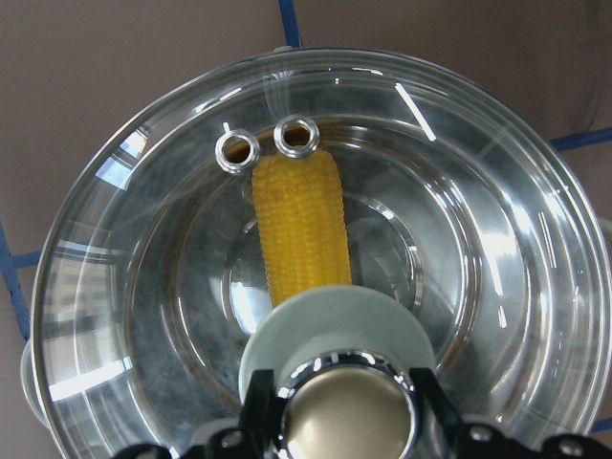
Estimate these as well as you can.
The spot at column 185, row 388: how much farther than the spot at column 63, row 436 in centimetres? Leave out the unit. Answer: 6.0
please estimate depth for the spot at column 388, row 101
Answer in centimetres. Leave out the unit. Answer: 19.7
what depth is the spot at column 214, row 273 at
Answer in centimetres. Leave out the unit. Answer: 26.9
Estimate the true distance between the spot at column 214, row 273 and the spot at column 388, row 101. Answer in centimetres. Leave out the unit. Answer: 14.5
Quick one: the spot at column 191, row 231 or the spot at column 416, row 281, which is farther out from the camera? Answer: spot at column 416, row 281
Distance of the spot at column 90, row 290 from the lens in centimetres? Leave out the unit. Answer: 18.9
